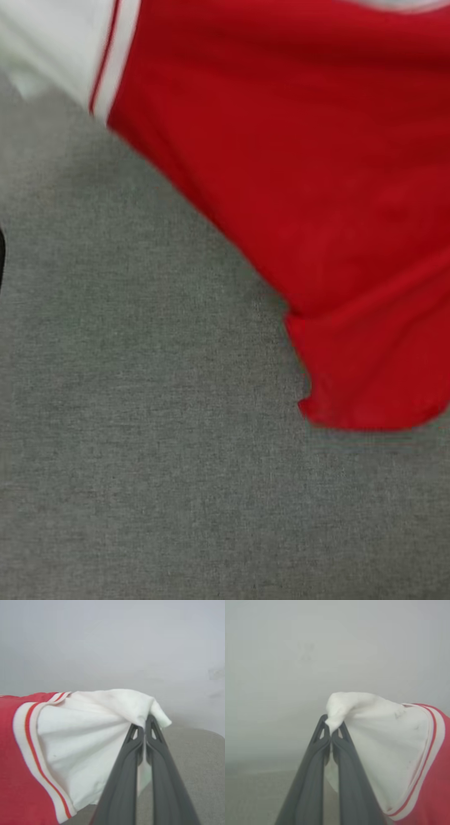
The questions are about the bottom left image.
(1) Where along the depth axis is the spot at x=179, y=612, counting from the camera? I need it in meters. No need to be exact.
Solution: 0.33 meters
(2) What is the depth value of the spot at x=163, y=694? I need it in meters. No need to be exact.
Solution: 0.49 meters
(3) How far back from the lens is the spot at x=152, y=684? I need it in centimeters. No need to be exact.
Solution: 47 centimeters
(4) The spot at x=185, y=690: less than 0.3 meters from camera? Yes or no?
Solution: No
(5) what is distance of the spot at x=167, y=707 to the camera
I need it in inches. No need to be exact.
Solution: 21 inches
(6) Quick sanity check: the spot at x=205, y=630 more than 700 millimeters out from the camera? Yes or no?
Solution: No
